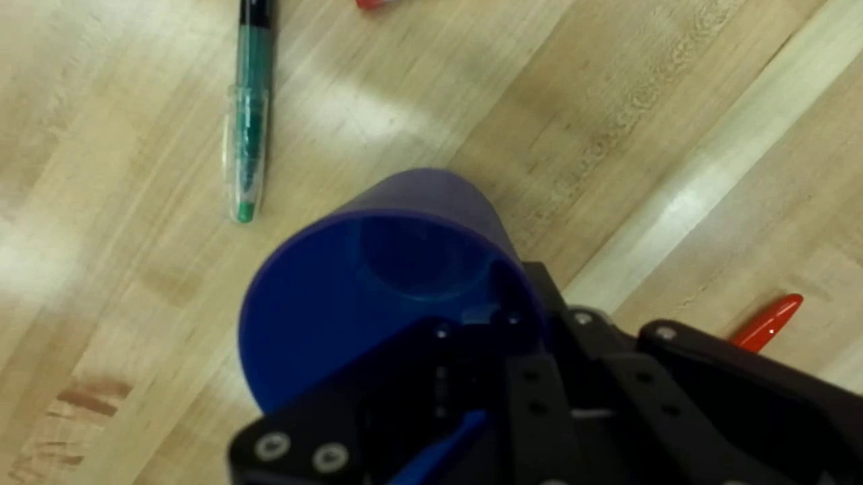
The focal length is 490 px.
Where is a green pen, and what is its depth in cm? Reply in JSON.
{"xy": [250, 111], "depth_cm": 19.6}
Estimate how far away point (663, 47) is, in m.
0.203
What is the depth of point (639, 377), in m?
0.097
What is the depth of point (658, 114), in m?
0.210
